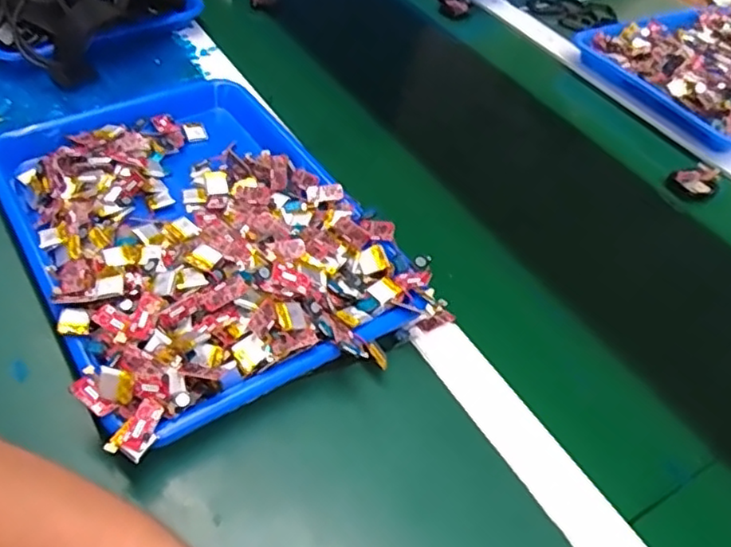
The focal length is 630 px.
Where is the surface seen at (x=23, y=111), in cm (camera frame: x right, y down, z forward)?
(-33.3, -15.8, 58.2)

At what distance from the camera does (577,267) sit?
1328 mm

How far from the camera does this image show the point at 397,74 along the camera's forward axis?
74.54 inches

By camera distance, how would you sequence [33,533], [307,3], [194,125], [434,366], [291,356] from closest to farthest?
[33,533]
[291,356]
[434,366]
[194,125]
[307,3]

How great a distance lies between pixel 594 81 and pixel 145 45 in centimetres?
53.5

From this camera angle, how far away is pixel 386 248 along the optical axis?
48.9cm

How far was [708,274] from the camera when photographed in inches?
47.40

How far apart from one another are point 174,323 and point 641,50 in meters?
0.672

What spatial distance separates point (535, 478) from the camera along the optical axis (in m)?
0.430

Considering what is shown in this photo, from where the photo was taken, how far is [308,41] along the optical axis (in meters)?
1.781

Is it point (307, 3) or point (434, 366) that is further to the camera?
point (307, 3)

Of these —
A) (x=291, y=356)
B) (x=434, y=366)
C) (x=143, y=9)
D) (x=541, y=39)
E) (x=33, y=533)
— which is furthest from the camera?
(x=541, y=39)

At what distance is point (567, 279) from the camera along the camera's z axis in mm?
1344

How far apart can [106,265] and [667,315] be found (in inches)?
43.93

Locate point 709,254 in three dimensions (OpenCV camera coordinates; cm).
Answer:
(60.4, -3.5, 119.5)

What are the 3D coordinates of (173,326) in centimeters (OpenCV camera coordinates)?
(-12.6, 3.5, 40.4)

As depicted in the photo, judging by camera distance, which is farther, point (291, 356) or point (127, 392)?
point (291, 356)

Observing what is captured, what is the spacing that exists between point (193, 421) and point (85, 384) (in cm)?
7.0

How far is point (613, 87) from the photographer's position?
0.788 meters

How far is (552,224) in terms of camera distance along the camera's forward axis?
1.319 m

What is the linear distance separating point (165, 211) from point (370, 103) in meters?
1.528

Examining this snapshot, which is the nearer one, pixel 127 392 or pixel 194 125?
pixel 127 392

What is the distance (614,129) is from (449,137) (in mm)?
847
